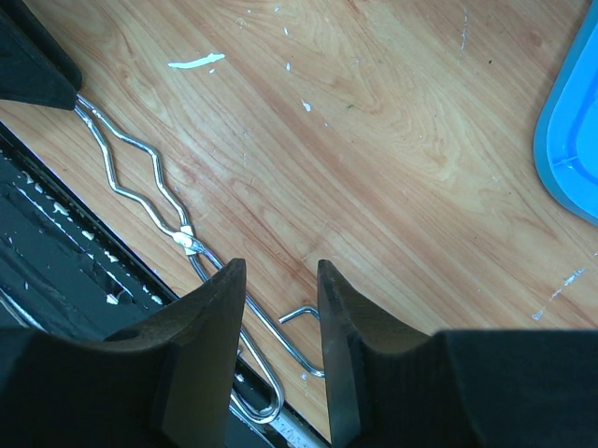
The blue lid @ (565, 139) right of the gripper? yep
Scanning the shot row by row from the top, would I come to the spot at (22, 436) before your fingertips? nope
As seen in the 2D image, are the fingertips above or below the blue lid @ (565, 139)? below
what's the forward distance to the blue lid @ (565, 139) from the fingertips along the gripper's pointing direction 0.089 m
